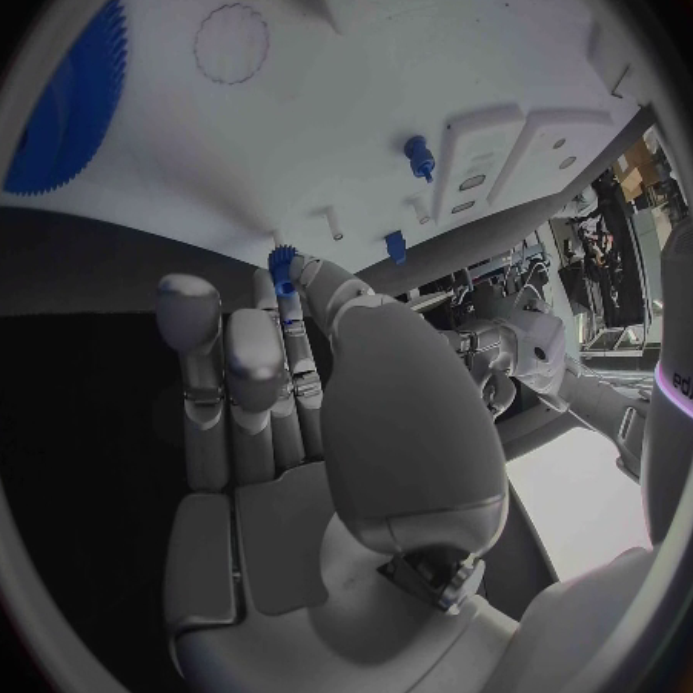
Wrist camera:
1. Give the 3D distance separating point (512, 237) and point (443, 208).
15.1 inches
2. what is distance of point (266, 180) to the camera
3.4 inches
3. How far are point (248, 151) and point (392, 186) from each other?
3.8 inches
4. Distance between point (432, 134) and point (469, 286) please
52.4 inches
5. Give the depth of point (512, 237) relative to the camera.
14.4 inches
